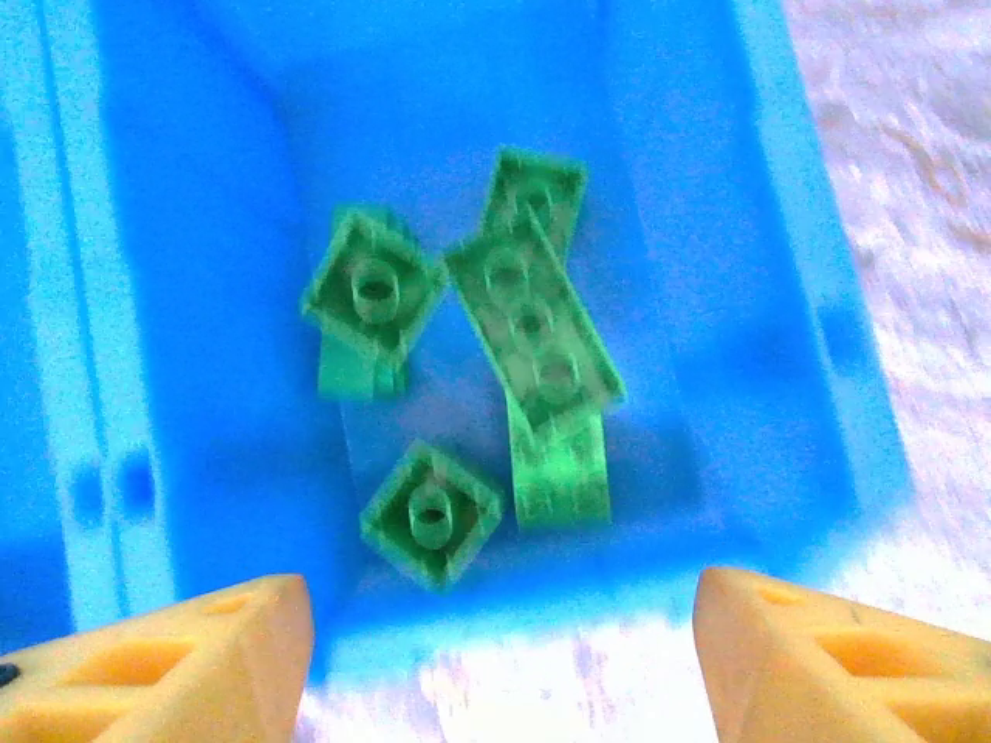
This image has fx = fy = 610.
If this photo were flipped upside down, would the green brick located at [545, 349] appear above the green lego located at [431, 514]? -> No.
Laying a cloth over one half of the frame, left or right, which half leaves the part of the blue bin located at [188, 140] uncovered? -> Right.
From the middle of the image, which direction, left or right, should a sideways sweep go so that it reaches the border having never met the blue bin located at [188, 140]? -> Right.
